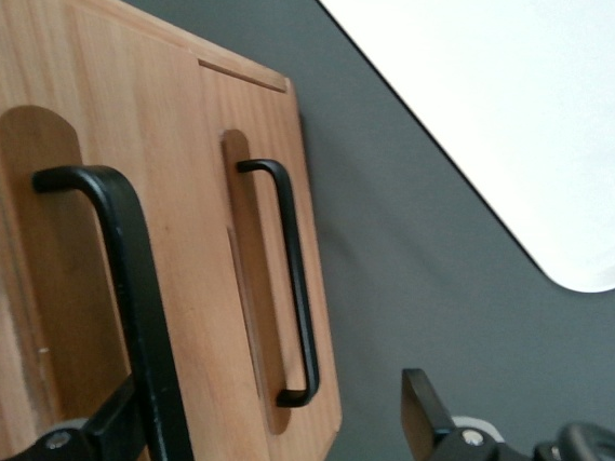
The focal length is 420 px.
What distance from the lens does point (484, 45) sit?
0.322m

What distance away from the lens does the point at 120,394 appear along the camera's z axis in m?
0.122

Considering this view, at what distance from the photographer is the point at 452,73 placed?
13.10 inches

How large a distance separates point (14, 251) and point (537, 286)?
0.348 metres

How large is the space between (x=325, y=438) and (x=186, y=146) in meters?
0.288

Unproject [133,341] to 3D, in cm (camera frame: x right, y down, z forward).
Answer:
(-5.4, 3.5, 12.8)

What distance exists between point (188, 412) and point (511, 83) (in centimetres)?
31.7

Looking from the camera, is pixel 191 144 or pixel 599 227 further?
pixel 599 227

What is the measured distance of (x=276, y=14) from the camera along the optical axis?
38.0 centimetres

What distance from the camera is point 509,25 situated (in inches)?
12.35

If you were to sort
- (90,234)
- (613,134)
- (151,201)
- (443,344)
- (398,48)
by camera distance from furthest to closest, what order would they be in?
(443,344), (398,48), (613,134), (151,201), (90,234)

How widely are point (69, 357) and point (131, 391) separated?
3.6 cm

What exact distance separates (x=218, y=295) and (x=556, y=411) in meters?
0.302

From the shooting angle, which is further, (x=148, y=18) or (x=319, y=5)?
(x=319, y=5)

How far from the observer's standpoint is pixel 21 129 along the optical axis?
0.138m

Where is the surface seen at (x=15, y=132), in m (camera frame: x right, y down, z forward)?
(-0.097, -0.033, 0.136)

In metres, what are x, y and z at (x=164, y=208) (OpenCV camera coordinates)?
(-0.070, -0.011, 0.202)

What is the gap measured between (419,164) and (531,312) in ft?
0.498

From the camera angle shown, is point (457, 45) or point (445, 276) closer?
point (457, 45)

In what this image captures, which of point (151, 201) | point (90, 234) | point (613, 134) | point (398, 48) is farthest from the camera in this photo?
point (398, 48)

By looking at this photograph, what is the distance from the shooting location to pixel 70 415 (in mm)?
142

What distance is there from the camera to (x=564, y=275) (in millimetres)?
324

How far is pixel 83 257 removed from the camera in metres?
0.154
